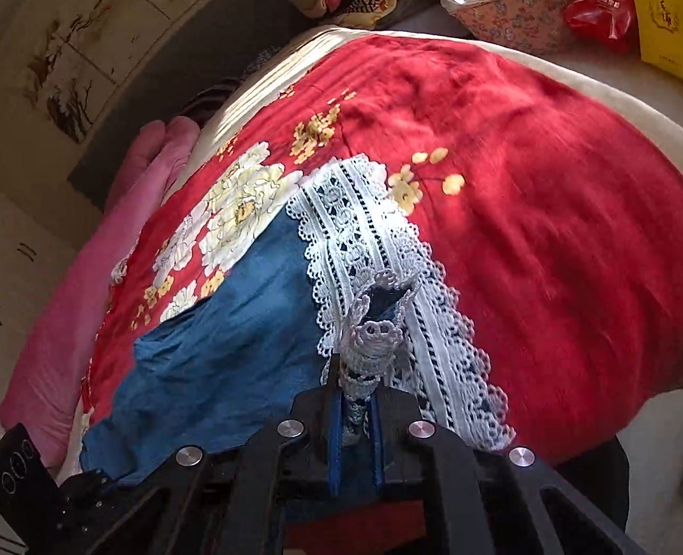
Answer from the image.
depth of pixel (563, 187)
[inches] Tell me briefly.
Relative to the camera, pixel (563, 187) sits at a depth of 5.8 inches.

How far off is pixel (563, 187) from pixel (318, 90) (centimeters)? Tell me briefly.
The real-world distance between pixel (318, 90) and pixel (563, 187) is approximately 45.7 centimeters.

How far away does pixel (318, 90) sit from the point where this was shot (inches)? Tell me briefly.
Pixel (318, 90) appears at a camera distance of 19.0 inches.

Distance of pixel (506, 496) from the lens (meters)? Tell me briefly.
Pixel (506, 496) sits 0.057 meters from the camera.

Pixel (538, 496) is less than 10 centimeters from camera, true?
yep

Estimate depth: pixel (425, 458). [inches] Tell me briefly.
Measured from the camera, pixel (425, 458) is 2.8 inches away.

